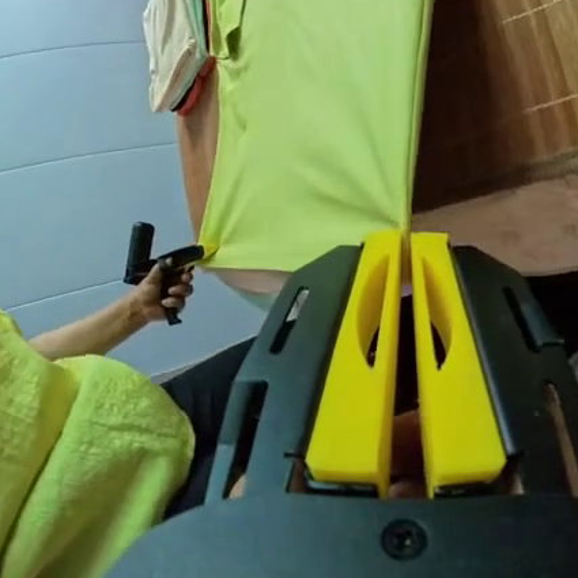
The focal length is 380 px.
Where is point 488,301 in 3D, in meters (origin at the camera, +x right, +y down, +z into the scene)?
(0.046, 0.004, 0.080)

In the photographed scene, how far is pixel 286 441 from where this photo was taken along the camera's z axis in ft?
0.225

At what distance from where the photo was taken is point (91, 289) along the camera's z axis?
4.961ft

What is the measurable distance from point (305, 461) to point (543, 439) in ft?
0.142

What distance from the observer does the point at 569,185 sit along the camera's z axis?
171mm

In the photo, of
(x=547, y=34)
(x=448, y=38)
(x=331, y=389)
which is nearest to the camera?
(x=331, y=389)

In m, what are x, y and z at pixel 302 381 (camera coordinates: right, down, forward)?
(0.002, 0.019, 0.077)

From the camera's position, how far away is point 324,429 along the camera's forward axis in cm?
6.9

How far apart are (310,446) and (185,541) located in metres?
0.027

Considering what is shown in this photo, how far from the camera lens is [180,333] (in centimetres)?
165.2

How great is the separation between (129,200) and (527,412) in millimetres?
1702

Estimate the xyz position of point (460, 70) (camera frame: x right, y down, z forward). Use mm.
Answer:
(107, -149, 209)

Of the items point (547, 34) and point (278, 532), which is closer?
point (278, 532)

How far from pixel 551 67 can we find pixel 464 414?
0.679 ft

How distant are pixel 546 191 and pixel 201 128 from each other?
0.823m

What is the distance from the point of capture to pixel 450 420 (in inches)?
2.49

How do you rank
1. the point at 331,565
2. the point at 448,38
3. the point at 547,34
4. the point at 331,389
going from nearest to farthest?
1. the point at 331,565
2. the point at 331,389
3. the point at 547,34
4. the point at 448,38

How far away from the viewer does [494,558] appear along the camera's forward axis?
0.129 ft

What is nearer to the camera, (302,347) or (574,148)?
(302,347)

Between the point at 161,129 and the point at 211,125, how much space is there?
94.4 cm

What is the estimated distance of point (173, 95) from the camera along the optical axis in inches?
33.67

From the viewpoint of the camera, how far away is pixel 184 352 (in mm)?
1660

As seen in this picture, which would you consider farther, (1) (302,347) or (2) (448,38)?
(2) (448,38)
